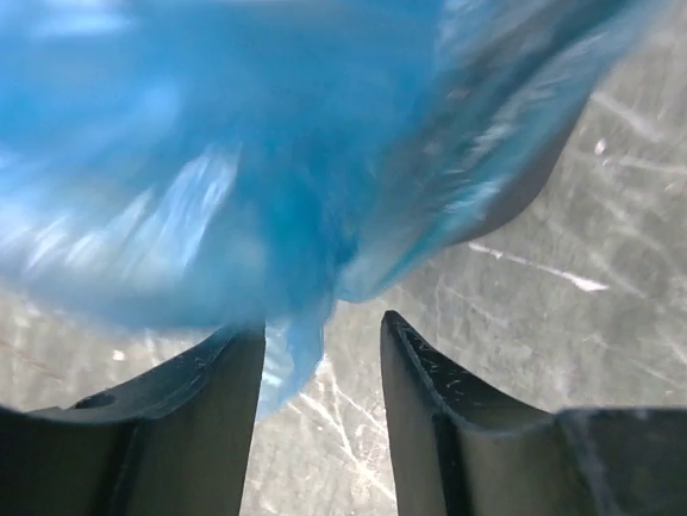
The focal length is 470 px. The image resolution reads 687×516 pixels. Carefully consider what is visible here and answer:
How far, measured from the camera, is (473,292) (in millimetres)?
309

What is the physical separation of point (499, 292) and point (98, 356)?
336mm

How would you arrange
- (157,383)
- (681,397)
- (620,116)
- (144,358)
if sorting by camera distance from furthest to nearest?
(144,358) → (620,116) → (681,397) → (157,383)

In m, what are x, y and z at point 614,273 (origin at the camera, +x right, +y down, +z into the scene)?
(0.166, 0.010, 0.284)

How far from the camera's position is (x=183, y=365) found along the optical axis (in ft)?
0.32

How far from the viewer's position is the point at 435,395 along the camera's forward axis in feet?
0.27

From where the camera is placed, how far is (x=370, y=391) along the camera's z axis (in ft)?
1.05

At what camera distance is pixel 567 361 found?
28.5 cm

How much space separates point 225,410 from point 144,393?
2.4cm

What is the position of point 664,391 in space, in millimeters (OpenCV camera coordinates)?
(186, 77, 267)

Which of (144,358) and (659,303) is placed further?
(144,358)

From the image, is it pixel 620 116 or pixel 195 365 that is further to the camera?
pixel 620 116

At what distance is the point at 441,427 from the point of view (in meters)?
0.06

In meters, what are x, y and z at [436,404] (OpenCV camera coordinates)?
(0.015, 0.024, 0.077)

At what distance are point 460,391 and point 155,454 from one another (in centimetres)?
5.1

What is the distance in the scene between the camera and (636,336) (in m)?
0.28

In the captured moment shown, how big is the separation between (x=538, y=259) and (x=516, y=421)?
252mm

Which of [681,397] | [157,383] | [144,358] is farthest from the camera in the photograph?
[144,358]

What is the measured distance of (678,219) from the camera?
0.910ft

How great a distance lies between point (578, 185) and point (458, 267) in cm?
9.1

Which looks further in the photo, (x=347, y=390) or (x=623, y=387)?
(x=347, y=390)

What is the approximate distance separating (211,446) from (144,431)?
0.03 m

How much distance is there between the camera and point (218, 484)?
9.6 cm
